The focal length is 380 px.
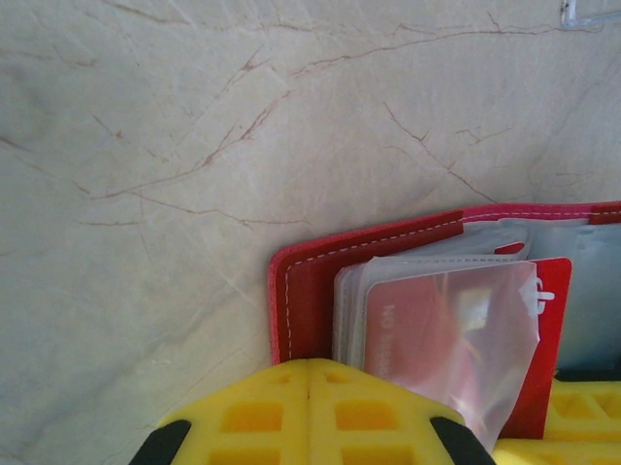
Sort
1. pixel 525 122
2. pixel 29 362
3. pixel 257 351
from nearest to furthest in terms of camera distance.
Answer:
pixel 29 362, pixel 257 351, pixel 525 122

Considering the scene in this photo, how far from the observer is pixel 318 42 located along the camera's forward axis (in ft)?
0.25

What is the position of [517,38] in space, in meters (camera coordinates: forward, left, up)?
(0.109, -0.061, 0.056)

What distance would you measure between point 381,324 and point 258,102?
0.05 m

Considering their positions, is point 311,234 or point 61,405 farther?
point 311,234

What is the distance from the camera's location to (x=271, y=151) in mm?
76

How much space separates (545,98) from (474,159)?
0.04 m

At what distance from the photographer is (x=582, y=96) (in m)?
0.14

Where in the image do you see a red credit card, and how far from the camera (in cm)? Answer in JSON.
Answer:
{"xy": [457, 328], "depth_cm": 9.5}

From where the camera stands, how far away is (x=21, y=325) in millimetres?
60

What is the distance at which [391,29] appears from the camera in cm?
8.4

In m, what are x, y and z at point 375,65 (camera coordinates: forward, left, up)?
(0.084, -0.016, 0.037)

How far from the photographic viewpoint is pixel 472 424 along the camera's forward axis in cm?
10.2

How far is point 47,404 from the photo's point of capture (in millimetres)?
65

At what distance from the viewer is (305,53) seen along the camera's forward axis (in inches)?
2.93

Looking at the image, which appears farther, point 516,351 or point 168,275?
point 516,351

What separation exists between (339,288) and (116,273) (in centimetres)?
4.5

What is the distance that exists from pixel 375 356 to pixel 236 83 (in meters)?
0.07
